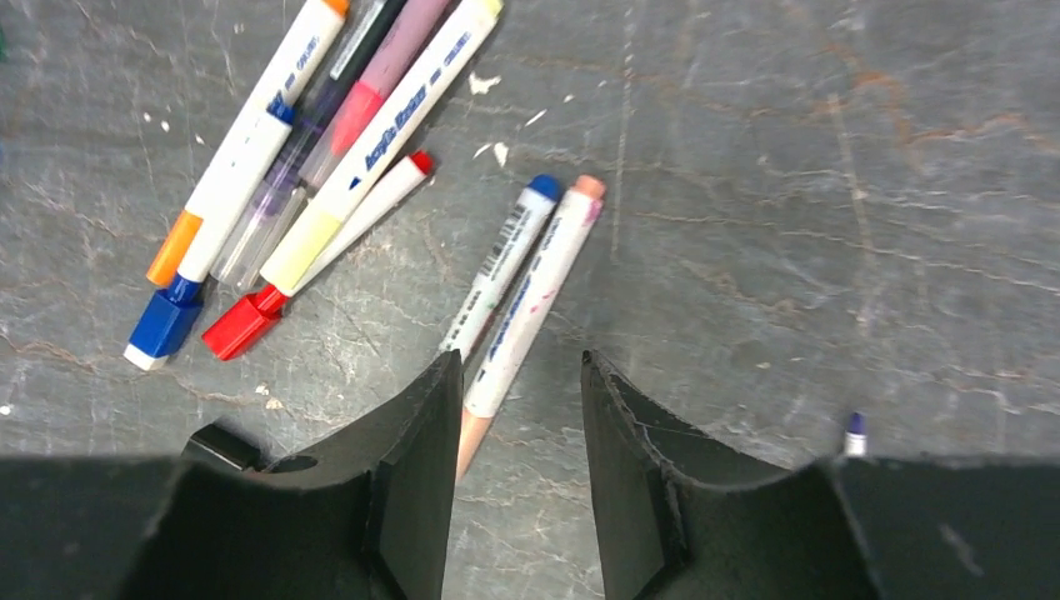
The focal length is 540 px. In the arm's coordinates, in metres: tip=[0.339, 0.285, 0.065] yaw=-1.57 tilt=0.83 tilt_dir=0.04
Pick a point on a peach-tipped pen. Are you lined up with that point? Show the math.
Peach-tipped pen: pixel (531, 300)
Where the gripper would land if it went straight down: (528, 340)
Gap right in the picture ≈ 0.002 m
Gap up in the picture ≈ 0.015 m
Picture right, in the arm's axes = (cos(yaw), sin(yaw)) = (cos(-1.57), sin(-1.57)) = (0.001, -1.000)
Picture up, in the arm's axes = (-sin(yaw), cos(yaw)) = (1.000, 0.001)
Move = gap right × picture right + gap up × picture up = 0.002 × (0.001, -1.000) + 0.015 × (1.000, 0.001) = (0.015, -0.002) m
Target = tip + move = (0.339, 0.285) + (0.015, -0.002) = (0.354, 0.283) m
Distance to move = √(0.015² + (-0.002)²) = 0.015 m
Lined up (within 0.02 m)? 0.015 < 0.02, so yes
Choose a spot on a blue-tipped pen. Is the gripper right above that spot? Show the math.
Blue-tipped pen: pixel (501, 269)
Where the gripper would land if it went straight down: (528, 340)
Gap right in the picture ≈ -0.009 m
Gap up in the picture ≈ 0.026 m
Picture right, in the arm's axes = (cos(yaw), sin(yaw)) = (cos(-1.57), sin(-1.57)) = (0.001, -1.000)
Picture up, in the arm's axes = (-sin(yaw), cos(yaw)) = (1.000, 0.001)
Move = gap right × picture right + gap up × picture up = -0.009 × (0.001, -1.000) + 0.026 × (1.000, 0.001) = (0.026, 0.009) m
Target = tip + move = (0.339, 0.285) + (0.026, 0.009) = (0.365, 0.294) m
Distance to move = √(0.026² + 0.009²) = 0.028 m
Lined up (within 0.02 m)? 0.028 ≥ 0.02, so no
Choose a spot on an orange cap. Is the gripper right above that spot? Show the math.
Orange cap: pixel (176, 248)
Where the gripper would land if it went straight down: (528, 340)
Gap right in the picture ≈ -0.125 m
Gap up in the picture ≈ 0.033 m
Picture right, in the arm's axes = (cos(yaw), sin(yaw)) = (cos(-1.57), sin(-1.57)) = (0.001, -1.000)
Picture up, in the arm's axes = (-sin(yaw), cos(yaw)) = (1.000, 0.001)
Move = gap right × picture right + gap up × picture up = -0.125 × (0.001, -1.000) + 0.033 × (1.000, 0.001) = (0.033, 0.125) m
Target = tip + move = (0.339, 0.285) + (0.033, 0.125) = (0.372, 0.410) m
Distance to move = √(0.033² + 0.125²) = 0.129 m
Lined up (within 0.02 m)? 0.129 ≥ 0.02, so no
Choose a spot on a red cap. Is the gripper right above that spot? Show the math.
Red cap: pixel (245, 323)
Where the gripper would land if it went straight down: (528, 340)
Gap right in the picture ≈ -0.101 m
Gap up in the picture ≈ 0.006 m
Picture right, in the arm's axes = (cos(yaw), sin(yaw)) = (cos(-1.57), sin(-1.57)) = (0.001, -1.000)
Picture up, in the arm's axes = (-sin(yaw), cos(yaw)) = (1.000, 0.001)
Move = gap right × picture right + gap up × picture up = -0.101 × (0.001, -1.000) + 0.006 × (1.000, 0.001) = (0.006, 0.101) m
Target = tip + move = (0.339, 0.285) + (0.006, 0.101) = (0.345, 0.386) m
Distance to move = √(0.006² + 0.101²) = 0.101 m
Lined up (within 0.02 m)? 0.101 ≥ 0.02, so no
